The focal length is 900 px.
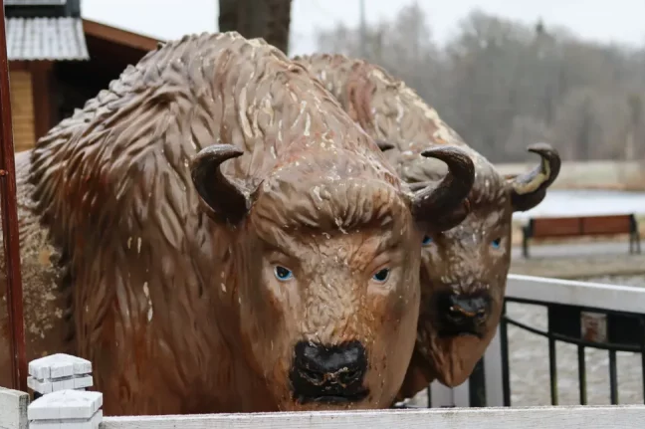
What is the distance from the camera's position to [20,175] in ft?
16.4

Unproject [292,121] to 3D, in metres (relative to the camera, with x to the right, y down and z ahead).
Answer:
(-0.14, -0.42, 4.13)

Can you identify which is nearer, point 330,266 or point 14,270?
point 14,270

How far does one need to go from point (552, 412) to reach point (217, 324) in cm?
190

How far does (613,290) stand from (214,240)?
8.26ft

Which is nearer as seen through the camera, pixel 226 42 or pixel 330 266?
pixel 330 266

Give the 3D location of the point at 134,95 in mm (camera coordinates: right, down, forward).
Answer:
(-932, -594, 4482)

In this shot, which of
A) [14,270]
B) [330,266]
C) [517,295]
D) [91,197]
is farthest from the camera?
[517,295]

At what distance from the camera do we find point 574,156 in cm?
3465

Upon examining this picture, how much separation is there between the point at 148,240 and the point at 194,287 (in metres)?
0.30

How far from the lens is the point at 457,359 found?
4906mm

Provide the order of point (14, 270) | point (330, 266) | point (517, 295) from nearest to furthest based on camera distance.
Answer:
point (14, 270) → point (330, 266) → point (517, 295)

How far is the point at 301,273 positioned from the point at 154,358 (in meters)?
0.97

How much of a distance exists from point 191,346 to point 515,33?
1557 inches

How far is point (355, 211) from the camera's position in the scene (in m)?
3.60

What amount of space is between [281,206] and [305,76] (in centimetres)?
102

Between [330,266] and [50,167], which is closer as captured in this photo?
[330,266]

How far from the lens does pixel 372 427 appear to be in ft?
8.26

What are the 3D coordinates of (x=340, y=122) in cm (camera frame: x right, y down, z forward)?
(9, -43, 418)

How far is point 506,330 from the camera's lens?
6226mm

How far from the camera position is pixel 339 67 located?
19.4 ft

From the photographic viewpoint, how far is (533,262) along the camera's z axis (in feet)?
63.6

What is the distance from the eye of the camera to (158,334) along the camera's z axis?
4094mm
